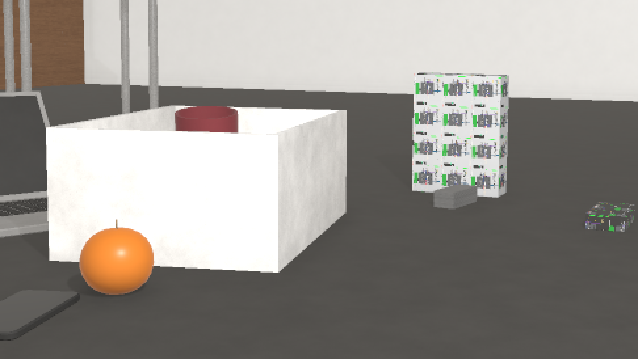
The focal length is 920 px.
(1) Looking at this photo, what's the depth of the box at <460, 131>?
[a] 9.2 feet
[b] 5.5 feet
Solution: b
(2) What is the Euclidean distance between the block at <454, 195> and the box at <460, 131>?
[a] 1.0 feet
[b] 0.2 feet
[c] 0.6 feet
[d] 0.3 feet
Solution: c
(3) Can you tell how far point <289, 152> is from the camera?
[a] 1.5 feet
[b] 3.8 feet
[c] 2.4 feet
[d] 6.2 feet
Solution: b
